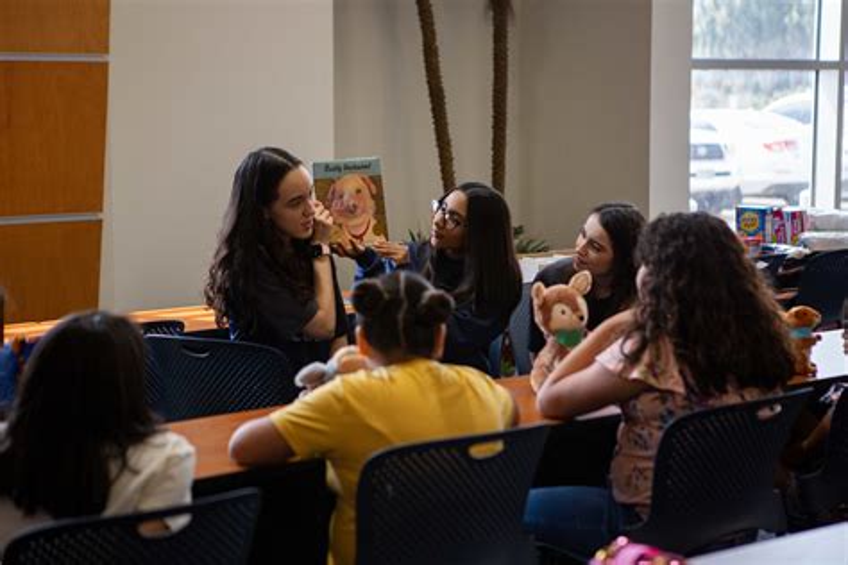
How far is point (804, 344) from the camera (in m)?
3.406
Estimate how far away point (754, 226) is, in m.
6.359
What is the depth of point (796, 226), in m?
6.258
